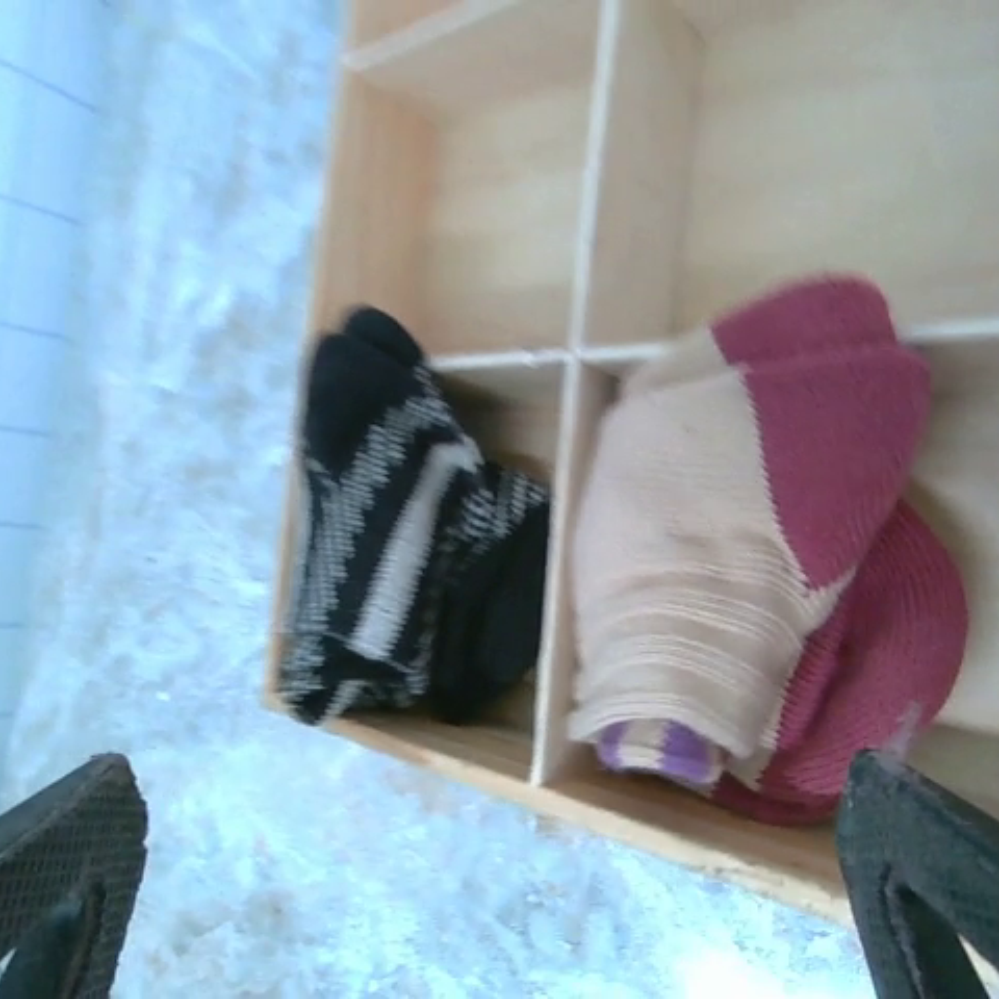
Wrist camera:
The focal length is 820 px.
Q: So if I just push forward from here, do I pass within 2 in of the wooden tray @ (600, 167)? Yes or no?
A: no
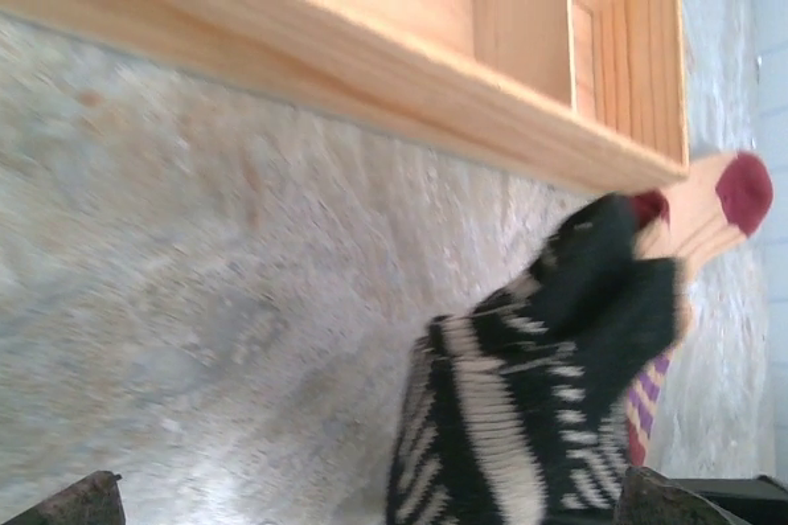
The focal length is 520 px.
Q: So if I just push forward from here, do I pass within 2 in of the striped sock? Yes or no?
A: yes
